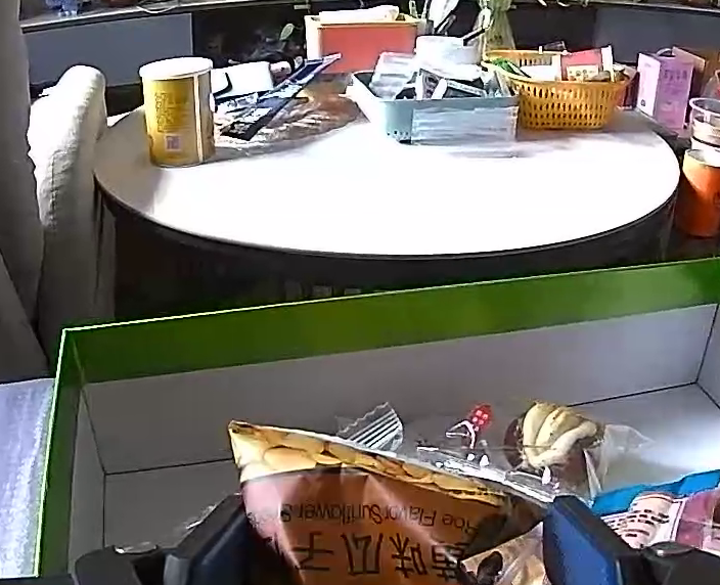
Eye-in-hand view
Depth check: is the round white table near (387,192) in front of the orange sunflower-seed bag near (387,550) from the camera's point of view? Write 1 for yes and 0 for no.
0
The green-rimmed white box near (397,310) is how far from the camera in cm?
27.7 cm
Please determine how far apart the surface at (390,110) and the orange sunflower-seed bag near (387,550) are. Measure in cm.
81.5 cm
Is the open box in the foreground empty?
No, it has packaged items in it.
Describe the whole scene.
A gripper holds a brown and gold snack bag over an open white box with a green rim, which has other packaged items inside. Behind the box is a round white table with a yellow canister, a light blue tray and a yellow-orange basket on it. More containers and household items are in the background.
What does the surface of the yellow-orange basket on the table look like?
It has an openwork, woven-looking pattern with many small gaps.
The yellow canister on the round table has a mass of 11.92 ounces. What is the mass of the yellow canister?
The yellow canister has a mass of 11.92 ounces.
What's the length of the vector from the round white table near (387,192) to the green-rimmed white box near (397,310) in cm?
52.2 cm
